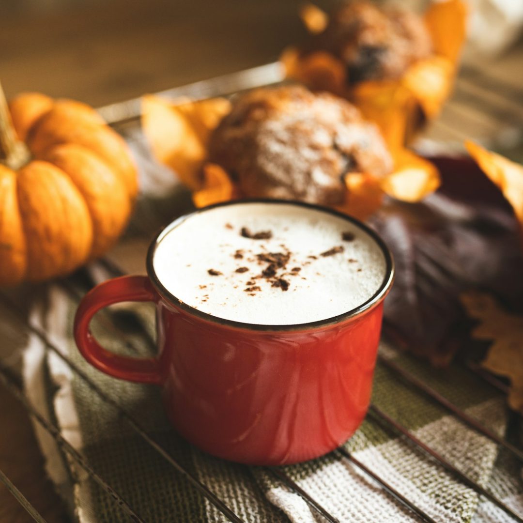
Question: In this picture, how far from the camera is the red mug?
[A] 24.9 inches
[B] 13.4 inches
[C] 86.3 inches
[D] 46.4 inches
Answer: [B]

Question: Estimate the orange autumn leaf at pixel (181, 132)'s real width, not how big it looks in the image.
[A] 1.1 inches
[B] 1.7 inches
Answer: [B]

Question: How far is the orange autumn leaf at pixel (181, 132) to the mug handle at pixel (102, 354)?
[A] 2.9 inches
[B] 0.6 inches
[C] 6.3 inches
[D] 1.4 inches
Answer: [C]

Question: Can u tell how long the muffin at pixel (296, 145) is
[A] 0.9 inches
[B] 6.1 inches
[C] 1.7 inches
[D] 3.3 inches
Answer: [D]

